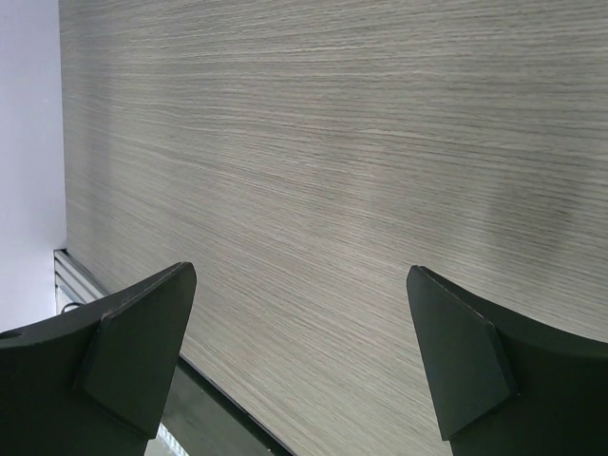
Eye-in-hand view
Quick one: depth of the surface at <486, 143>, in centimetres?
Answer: Its depth is about 19.6 centimetres.
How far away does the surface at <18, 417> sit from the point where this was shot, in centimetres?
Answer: Maybe 6.3 centimetres.
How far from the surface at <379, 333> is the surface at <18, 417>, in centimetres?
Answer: About 21.9 centimetres, straight-line.
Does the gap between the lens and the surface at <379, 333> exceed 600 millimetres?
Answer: no
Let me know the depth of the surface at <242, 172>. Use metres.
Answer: Close to 0.327 metres.
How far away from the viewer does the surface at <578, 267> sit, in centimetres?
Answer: 17.6 centimetres, roughly.
